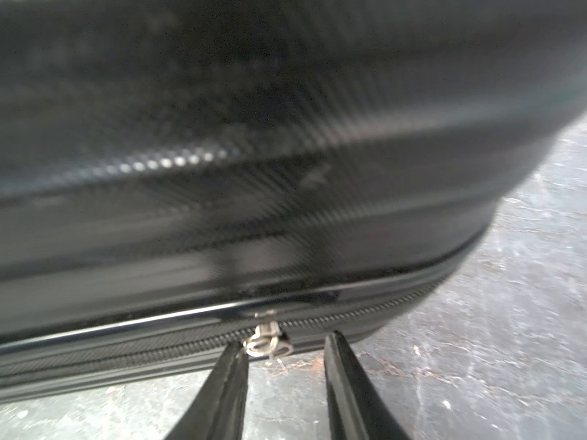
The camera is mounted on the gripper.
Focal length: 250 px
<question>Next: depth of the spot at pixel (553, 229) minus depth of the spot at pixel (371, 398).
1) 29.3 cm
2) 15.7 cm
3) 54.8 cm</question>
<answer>2)</answer>
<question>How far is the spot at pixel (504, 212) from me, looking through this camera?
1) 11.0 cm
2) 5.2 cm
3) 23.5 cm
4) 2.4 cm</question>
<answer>3)</answer>
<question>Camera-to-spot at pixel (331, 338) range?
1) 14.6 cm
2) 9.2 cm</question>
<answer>2)</answer>
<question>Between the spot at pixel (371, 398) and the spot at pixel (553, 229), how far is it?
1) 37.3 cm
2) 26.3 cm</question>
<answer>2)</answer>
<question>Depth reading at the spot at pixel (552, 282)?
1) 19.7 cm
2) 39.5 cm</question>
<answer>1)</answer>
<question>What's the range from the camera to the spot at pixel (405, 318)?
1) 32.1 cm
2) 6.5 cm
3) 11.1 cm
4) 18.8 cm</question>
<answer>4)</answer>
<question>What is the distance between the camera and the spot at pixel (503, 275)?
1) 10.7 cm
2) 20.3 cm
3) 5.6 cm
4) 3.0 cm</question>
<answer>2)</answer>
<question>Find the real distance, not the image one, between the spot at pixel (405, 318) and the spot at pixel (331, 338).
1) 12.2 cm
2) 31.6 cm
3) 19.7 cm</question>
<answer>1)</answer>
